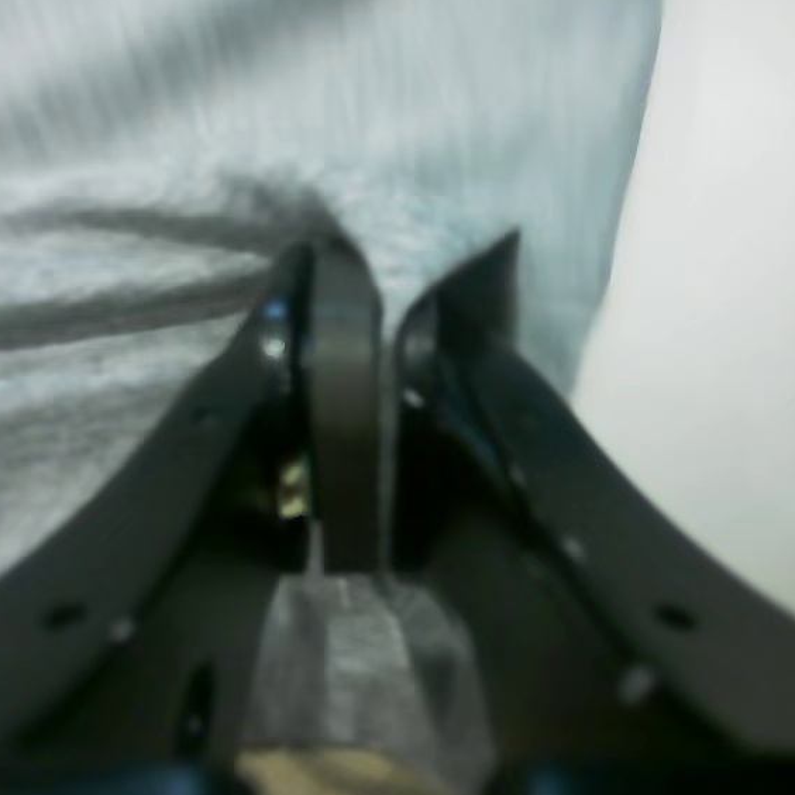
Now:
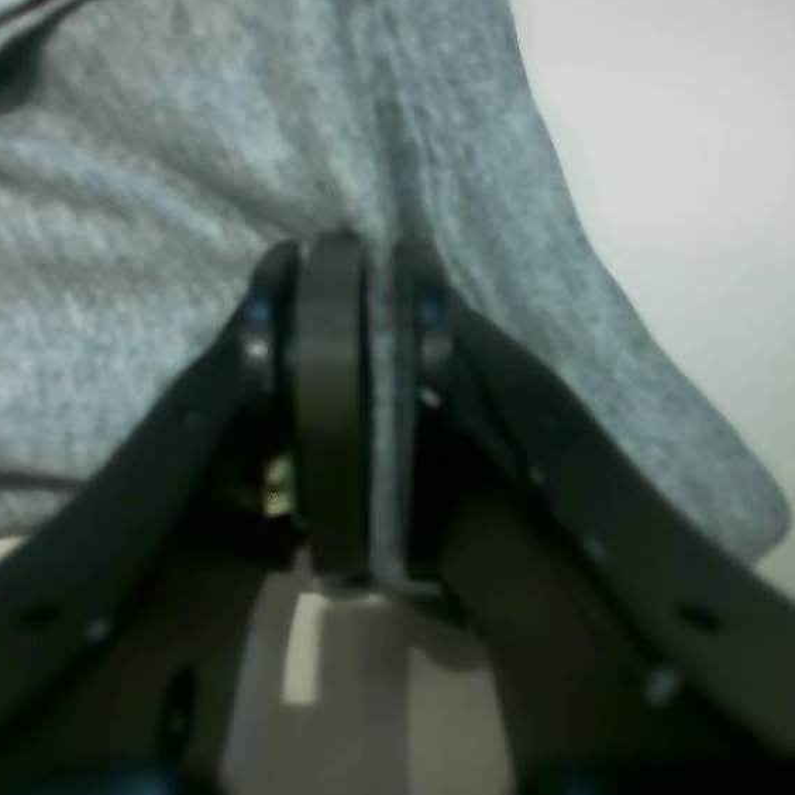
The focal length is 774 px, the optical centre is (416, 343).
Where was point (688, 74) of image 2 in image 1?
[718, 127]
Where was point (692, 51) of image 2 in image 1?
[721, 113]
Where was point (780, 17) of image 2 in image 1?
[781, 93]
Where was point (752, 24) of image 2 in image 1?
[762, 97]
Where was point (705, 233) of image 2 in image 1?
[726, 231]
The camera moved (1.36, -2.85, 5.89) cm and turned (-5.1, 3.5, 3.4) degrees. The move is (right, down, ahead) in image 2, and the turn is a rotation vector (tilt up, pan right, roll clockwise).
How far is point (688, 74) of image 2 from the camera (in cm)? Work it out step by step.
Same point in image 1: (718, 127)
Lens distortion: small
Without the rotation = (718, 127) rotated by (5.1, -3.5, -3.4) degrees = (658, 40)
Shift in y = 40 - 74 = -34 px
Pixels from centre = 40 - 343 = -303 px
Depth = (focal length * move down - pixels from centre * move ahead) / shift = (774 * (-2.85) - (-303) * 5.89) / (-34) = (-2205.9 - (-1784.67)) / (-34) = -421.23 / (-34) = 12.4 cm
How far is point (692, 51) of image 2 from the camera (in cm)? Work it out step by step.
Same point in image 1: (721, 113)
Lens distortion: small
Without the rotation = (721, 113) rotated by (5.1, -3.5, -3.4) degrees = (660, 25)
Shift in x = 660 - 692 = -32 px
Pixels from centre = 660 - 416 = 244 px
Depth = (focal length * move right - pixels from centre * move ahead) / shift = (774 * 1.36 - 244 * 5.89) / (-32) = (1052.64 - 1437.16) / (-32) = -384.52 / (-32) = 12.0 cm
